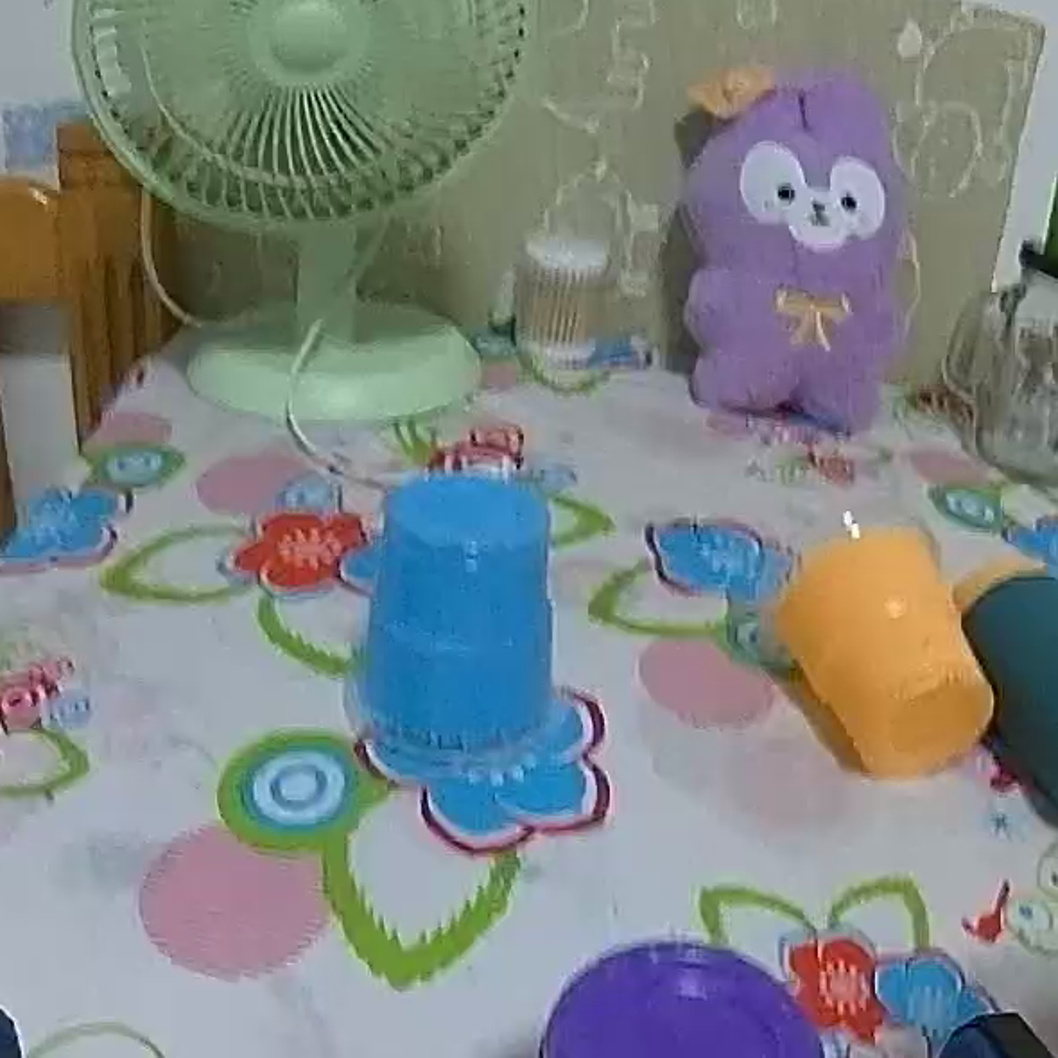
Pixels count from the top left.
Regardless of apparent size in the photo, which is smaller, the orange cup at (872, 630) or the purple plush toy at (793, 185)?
orange cup
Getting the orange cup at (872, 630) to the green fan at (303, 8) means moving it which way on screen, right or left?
left
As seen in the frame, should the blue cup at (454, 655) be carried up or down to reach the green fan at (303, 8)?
up
